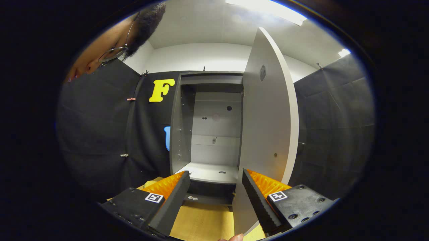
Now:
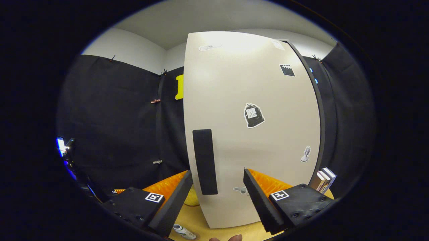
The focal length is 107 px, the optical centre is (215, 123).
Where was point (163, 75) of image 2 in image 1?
[143, 76]
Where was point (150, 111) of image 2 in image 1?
[125, 107]
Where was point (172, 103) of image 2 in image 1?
[145, 104]
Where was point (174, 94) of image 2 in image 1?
[148, 96]
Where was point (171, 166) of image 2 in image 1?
[135, 161]
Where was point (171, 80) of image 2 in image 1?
[149, 82]
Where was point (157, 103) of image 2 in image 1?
[132, 101]
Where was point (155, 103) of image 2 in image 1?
[130, 101]
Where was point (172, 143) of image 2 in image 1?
[139, 140]
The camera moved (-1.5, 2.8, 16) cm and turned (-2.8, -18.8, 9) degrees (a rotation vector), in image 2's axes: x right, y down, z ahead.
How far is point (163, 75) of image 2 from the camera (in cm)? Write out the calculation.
In image 1: (143, 76)
Lens distortion: too large to triangulate
Depth ≈ 89.0 cm
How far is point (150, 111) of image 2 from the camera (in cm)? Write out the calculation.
In image 1: (125, 107)
Lens distortion: too large to triangulate
Depth ≈ 86.9 cm
